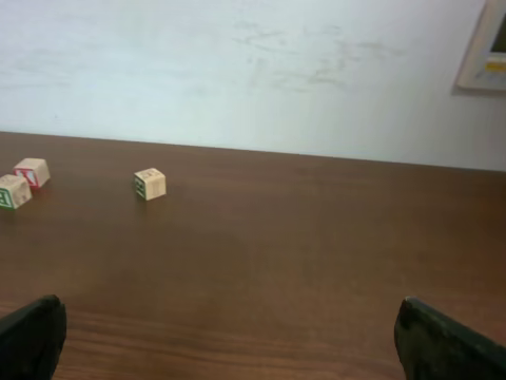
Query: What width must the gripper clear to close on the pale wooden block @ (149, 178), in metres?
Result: 0.040 m
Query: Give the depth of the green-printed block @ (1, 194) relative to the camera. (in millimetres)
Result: 418 mm
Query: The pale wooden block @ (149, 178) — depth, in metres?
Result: 0.455 m
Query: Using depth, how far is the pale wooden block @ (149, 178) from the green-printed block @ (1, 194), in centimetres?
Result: 17.9 cm
